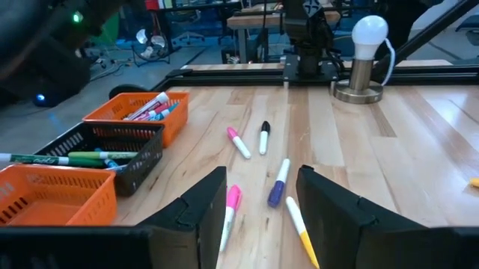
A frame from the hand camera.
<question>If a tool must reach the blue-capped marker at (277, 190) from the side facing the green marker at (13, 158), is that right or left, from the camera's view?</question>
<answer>left</answer>
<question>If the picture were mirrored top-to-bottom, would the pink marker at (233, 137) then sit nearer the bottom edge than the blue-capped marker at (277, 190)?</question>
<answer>yes</answer>
